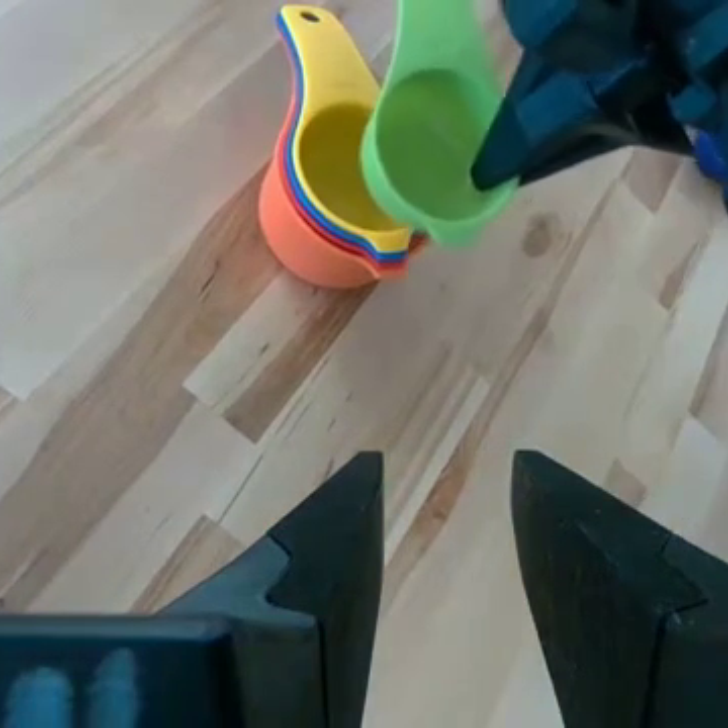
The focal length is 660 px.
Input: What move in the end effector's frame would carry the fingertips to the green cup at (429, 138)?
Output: right 0.3 cm, then up 5.3 cm, then forward 19.6 cm
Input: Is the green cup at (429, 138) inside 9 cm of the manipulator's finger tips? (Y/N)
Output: N
